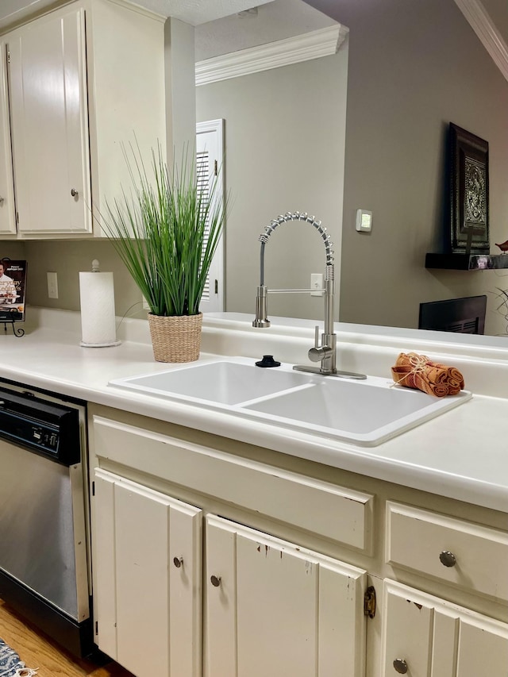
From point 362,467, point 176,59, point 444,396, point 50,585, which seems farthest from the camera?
point 176,59

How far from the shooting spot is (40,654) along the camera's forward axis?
170 centimetres

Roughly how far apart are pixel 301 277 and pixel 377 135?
2.74 feet

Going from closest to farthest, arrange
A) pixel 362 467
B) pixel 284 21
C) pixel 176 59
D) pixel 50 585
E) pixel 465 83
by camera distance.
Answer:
pixel 362 467
pixel 50 585
pixel 176 59
pixel 284 21
pixel 465 83

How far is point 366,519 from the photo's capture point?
962 mm

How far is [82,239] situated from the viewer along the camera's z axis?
210cm

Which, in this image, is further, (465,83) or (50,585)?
(465,83)

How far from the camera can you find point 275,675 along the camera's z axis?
1110mm

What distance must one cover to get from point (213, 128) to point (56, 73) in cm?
150

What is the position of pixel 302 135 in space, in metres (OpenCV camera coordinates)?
(0.25, -1.07, 2.98)

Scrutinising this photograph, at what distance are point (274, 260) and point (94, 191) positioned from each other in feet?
4.87

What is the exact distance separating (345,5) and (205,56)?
2.86 ft

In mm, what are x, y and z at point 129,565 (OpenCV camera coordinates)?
(-305, 558, 1393)

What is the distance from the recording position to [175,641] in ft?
4.26

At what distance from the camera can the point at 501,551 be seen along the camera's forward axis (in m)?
0.83

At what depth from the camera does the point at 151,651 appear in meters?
1.37

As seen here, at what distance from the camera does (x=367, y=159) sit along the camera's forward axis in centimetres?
293

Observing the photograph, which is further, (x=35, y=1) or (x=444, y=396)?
(x=35, y=1)

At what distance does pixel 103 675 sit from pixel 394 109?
2.86 m

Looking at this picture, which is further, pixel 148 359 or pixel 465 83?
pixel 465 83

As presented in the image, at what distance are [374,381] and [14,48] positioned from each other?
68.2 inches

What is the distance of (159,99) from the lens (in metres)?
1.98

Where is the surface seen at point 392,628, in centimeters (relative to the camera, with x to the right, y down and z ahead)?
(23, 48, 94)
